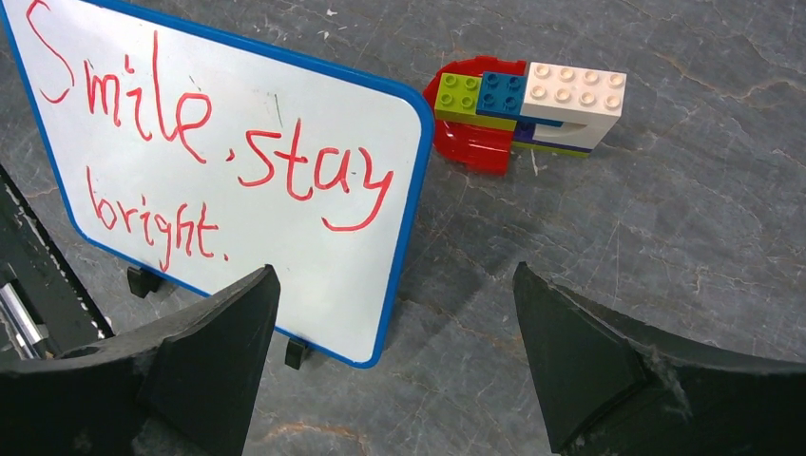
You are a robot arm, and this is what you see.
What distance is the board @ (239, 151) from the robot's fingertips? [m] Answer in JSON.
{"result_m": 0.152}

